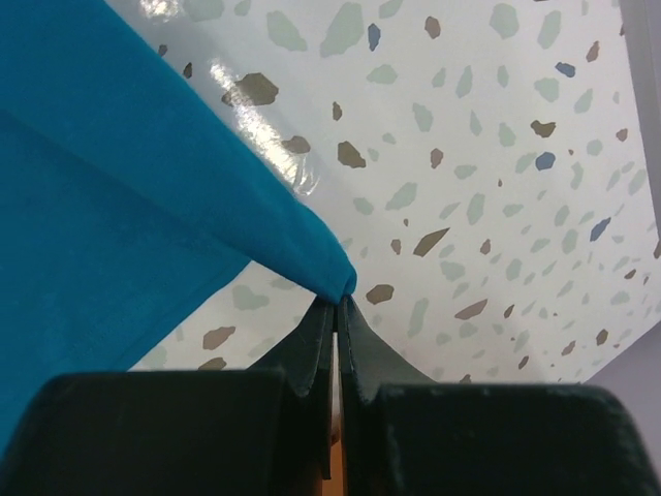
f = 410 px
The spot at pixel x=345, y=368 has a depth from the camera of 8.3 cm.
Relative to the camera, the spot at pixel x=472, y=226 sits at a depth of 26.1 cm.
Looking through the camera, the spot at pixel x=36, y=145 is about 15.5 cm away.
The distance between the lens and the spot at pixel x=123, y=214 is 17.7 cm.
